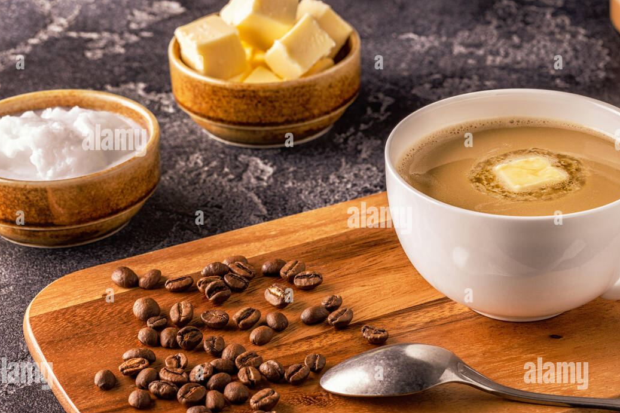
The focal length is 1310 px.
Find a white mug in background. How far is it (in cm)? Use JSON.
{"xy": [537, 244], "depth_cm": 45.2}
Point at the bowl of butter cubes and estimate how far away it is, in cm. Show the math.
Position in the image: (265, 67)
Edge pixels: (170, 76), (360, 58)
Size in pixels = √((360 − 170)² + (76 − 58)²) = 191 px
Physical size ≈ 9.0 cm
Depth = focal length × physical size ÷ size in pixels = 1310 × 9.0 ÷ 191 = 61.7 cm
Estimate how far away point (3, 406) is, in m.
0.480
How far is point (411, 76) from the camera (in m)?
0.711
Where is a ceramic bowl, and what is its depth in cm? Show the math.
Position in the image: (268, 101)
Edge pixels: (180, 106), (357, 94)
Size in pixels = √((357 − 180)² + (106 − 94)²) = 177 px
Physical size ≈ 8.4 cm
Depth = focal length × physical size ÷ size in pixels = 1310 × 8.4 ÷ 177 = 62.2 cm
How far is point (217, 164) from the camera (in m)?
0.628
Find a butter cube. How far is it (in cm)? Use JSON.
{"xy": [262, 11], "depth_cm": 61.9}
